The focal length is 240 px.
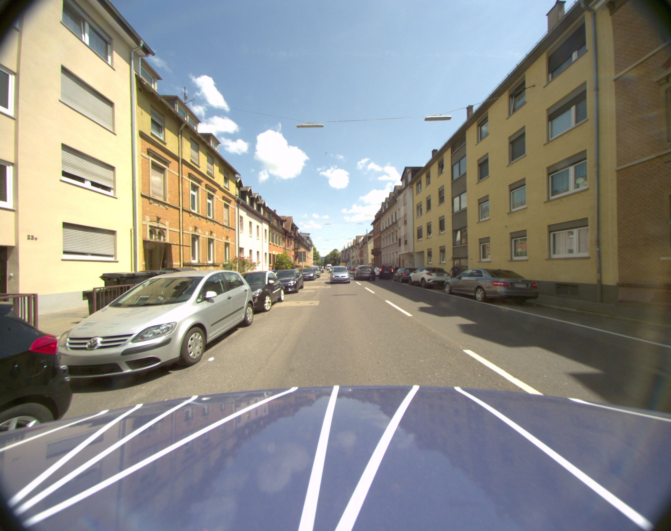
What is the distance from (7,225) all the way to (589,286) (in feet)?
65.6

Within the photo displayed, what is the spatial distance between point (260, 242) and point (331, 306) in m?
21.6

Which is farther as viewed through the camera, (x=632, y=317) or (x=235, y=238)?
(x=235, y=238)

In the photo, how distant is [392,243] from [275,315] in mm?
34539

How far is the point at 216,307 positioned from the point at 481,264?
16.8 meters

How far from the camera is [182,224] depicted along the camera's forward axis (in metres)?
14.3

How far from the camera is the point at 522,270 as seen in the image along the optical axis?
1279 centimetres

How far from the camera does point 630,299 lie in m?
8.15

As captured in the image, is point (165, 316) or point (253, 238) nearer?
point (165, 316)

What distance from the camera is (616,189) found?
852 cm

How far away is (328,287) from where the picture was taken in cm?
1865

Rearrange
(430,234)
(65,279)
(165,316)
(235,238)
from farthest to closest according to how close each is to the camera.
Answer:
(430,234), (235,238), (65,279), (165,316)

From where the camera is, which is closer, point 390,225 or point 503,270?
point 503,270

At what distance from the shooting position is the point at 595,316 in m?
7.68

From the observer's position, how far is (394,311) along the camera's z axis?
28.2 feet

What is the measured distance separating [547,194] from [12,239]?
799 inches

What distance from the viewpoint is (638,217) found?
7.90 metres

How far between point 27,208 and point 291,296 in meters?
10.0

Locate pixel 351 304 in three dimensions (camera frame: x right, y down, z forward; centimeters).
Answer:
(64, 159, 1023)

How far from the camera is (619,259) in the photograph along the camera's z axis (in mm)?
8421

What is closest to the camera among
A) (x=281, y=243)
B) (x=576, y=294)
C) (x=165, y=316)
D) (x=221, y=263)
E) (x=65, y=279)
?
(x=165, y=316)

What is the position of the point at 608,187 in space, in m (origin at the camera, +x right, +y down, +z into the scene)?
(10.08, -3.00, 8.75)

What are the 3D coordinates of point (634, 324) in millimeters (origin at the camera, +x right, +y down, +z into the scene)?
(8495, 1598, 6716)
